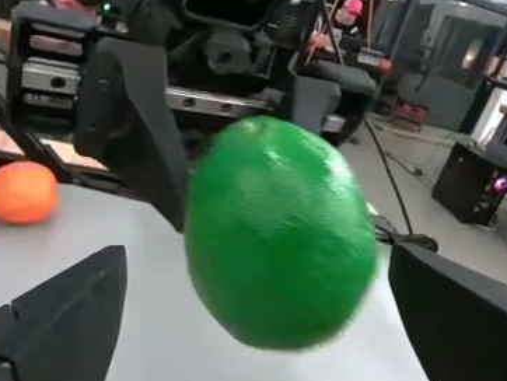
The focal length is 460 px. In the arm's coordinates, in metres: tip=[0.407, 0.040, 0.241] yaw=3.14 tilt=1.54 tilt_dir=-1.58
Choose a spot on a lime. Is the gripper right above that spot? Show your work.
Lime: at (280, 229)
Spot straight below the gripper: (266, 283)
Error right in the image ≈ 0.000 m
Error up in the image ≈ 0.008 m
Image right, in the arm's axes = (cos(yaw), sin(yaw)) = (cos(3.14), sin(3.14)) = (-1.000, 0.002)
Image up, in the arm's axes = (-sin(yaw), cos(yaw)) = (-0.002, -1.000)
Move = error right × image right + error up × image up = 0.000 × (-1.000, 0.002) + 0.008 × (-0.002, -1.000) = (0.000, -0.008) m
New position = tip + move = (0.407, 0.040) + (0.000, -0.008) = (0.407, 0.032) m
Distance to move = √(0.000² + (-0.008)²) = 0.008 m
Lined up (within 0.02 m)? 0.008 < 0.02, so yes
